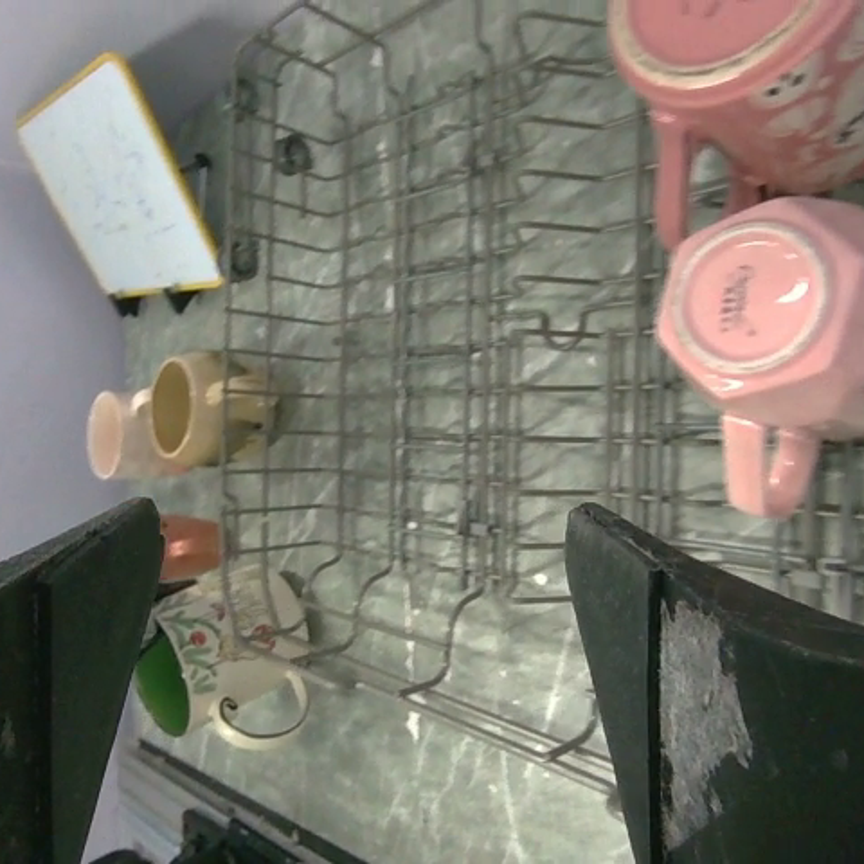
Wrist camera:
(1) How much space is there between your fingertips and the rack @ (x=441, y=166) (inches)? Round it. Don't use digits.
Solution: fifteen inches
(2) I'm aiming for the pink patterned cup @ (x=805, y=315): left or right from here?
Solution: right
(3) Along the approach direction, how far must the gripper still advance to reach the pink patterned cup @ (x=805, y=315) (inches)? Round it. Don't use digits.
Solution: three inches
